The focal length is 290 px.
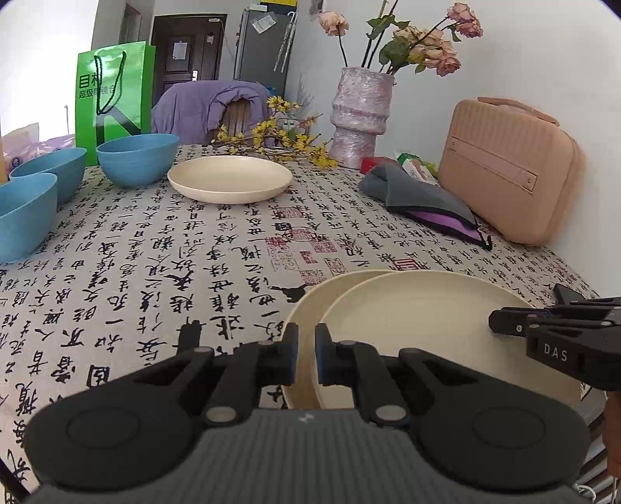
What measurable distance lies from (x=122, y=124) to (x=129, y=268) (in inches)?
16.72

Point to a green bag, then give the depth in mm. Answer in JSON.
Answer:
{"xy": [113, 97], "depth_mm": 425}

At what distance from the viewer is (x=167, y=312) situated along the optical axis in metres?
0.205

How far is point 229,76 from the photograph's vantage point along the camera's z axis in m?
3.752

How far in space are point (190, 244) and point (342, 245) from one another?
0.169 m

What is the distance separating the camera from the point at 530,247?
0.445m

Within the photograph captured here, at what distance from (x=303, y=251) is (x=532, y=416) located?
275 mm

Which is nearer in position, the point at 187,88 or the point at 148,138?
the point at 148,138

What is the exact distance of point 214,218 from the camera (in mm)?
342

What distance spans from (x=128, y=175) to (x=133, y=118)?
0.722 ft

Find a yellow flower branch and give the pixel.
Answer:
(272, 140)

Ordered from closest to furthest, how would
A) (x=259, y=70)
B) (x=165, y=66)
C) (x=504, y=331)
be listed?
(x=504, y=331) < (x=259, y=70) < (x=165, y=66)

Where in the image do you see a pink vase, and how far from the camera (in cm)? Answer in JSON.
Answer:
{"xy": [361, 113], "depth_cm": 55.9}

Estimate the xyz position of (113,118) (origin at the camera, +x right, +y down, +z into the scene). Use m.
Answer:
(-0.401, -0.290, 0.451)

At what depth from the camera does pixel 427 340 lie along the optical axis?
7.84 inches

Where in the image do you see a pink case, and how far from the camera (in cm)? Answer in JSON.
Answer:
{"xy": [509, 171], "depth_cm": 40.3}

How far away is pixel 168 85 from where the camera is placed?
3.615 m

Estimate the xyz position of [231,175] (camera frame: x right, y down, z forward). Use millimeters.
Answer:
(-131, -143, 476)

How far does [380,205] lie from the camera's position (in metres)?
0.460

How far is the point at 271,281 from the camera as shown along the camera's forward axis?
0.258m

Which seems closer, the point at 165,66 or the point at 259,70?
the point at 259,70
